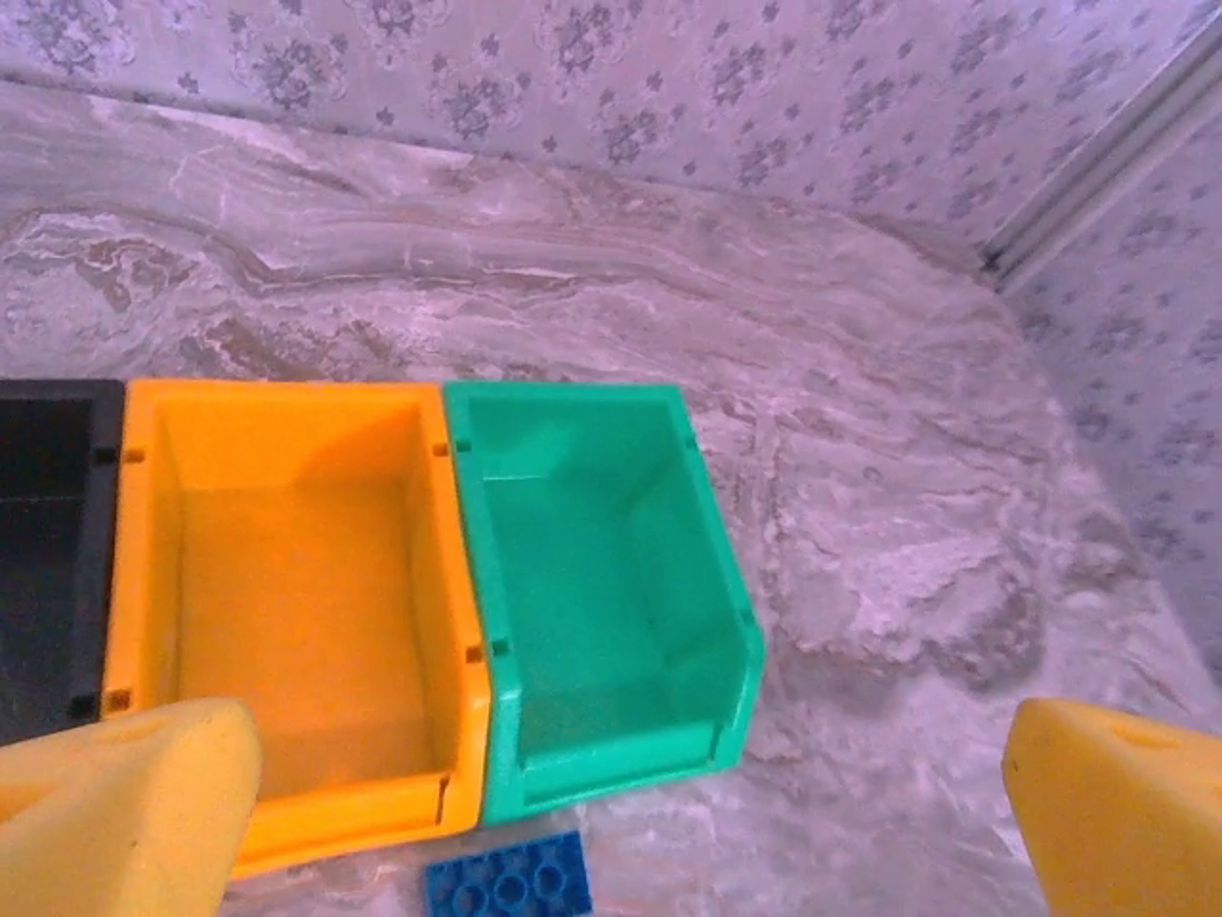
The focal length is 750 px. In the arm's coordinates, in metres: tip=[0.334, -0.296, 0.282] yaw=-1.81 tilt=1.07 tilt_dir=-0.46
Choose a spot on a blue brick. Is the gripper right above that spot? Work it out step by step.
Blue brick: pixel (506, 883)
Going straight down, the gripper lands at: (393, 885)
Offset right in the picture ~ 0.042 m
Offset up in the picture ~ 0.001 m
Picture right, in the arm's axes = (cos(yaw), sin(yaw)) = (cos(-1.81), sin(-1.81)) = (-0.237, -0.972)
Picture up, in the arm's axes = (-sin(yaw), cos(yaw)) = (0.972, -0.237)
Move = offset right * picture right + offset up * picture up = 0.042 * (-0.237, -0.972) + 0.001 * (0.972, -0.237) = (-0.009, -0.041) m
New position = tip + move = (0.334, -0.296) + (-0.009, -0.041) = (0.325, -0.337) m
Distance to move = sqrt((-0.009)**2 + (-0.041)**2) = 0.042 m
Lined up (within 0.02 m)? 0.042 >= 0.02, so no
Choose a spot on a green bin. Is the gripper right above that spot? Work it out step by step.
Green bin: pixel (592, 574)
Going straight down, the gripper lands at: (393, 885)
Offset right in the picture ~ 0.079 m
Offset up in the picture ~ 0.148 m
Picture right, in the arm's axes = (cos(yaw), sin(yaw)) = (cos(-1.81), sin(-1.81)) = (-0.237, -0.972)
Picture up, in the arm's axes = (-sin(yaw), cos(yaw)) = (0.972, -0.237)
Move = offset right * picture right + offset up * picture up = 0.079 * (-0.237, -0.972) + 0.148 * (0.972, -0.237) = (0.125, -0.112) m
New position = tip + move = (0.334, -0.296) + (0.125, -0.112) = (0.459, -0.408) m
Distance to move = sqrt(0.125**2 + (-0.112)**2) = 0.168 m
Lined up (within 0.02 m)? 0.168 >= 0.02, so no
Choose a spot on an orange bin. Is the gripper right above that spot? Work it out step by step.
Orange bin: pixel (287, 574)
Going straight down, the gripper lands at: (393, 885)
Offset right in the picture ~ -0.068 m
Offset up in the picture ~ 0.122 m
Picture right, in the arm's axes = (cos(yaw), sin(yaw)) = (cos(-1.81), sin(-1.81)) = (-0.237, -0.972)
Picture up, in the arm's axes = (-sin(yaw), cos(yaw)) = (0.972, -0.237)
Move = offset right * picture right + offset up * picture up = -0.068 * (-0.237, -0.972) + 0.122 * (0.972, -0.237) = (0.135, 0.037) m
New position = tip + move = (0.334, -0.296) + (0.135, 0.037) = (0.469, -0.259) m
Distance to move = sqrt(0.135**2 + 0.037**2) = 0.140 m
Lined up (within 0.02 m)? 0.140 >= 0.02, so no
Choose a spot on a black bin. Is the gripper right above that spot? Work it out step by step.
Black bin: pixel (48, 554)
Going straight down, the gripper lands at: (393, 885)
Offset right in the picture ~ -0.162 m
Offset up in the picture ~ 0.116 m
Picture right, in the arm's axes = (cos(yaw), sin(yaw)) = (cos(-1.81), sin(-1.81)) = (-0.237, -0.972)
Picture up, in the arm's axes = (-sin(yaw), cos(yaw)) = (0.972, -0.237)
Move = offset right * picture right + offset up * picture up = -0.162 * (-0.237, -0.972) + 0.116 * (0.972, -0.237) = (0.151, 0.130) m
New position = tip + move = (0.334, -0.296) + (0.151, 0.130) = (0.485, -0.166) m
Distance to move = sqrt(0.151**2 + 0.130**2) = 0.199 m
Lined up (within 0.02 m)? 0.199 >= 0.02, so no
